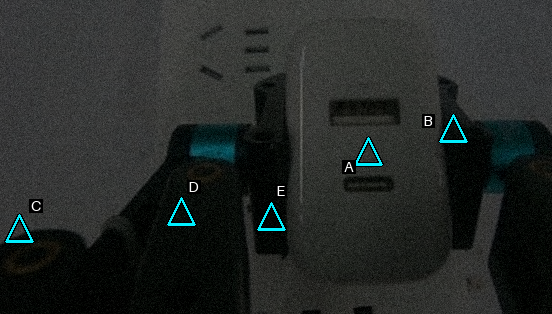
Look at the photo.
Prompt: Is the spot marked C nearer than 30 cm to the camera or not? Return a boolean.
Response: True

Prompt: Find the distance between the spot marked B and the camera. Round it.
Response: About 8 cm.

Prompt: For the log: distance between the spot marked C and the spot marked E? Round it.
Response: About 11 cm.

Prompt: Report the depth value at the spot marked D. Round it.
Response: About 7 cm.

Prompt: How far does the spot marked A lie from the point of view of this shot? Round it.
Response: About 8 cm.

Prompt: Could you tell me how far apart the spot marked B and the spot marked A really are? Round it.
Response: About 2 cm.

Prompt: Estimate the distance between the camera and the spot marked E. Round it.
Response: About 9 cm.

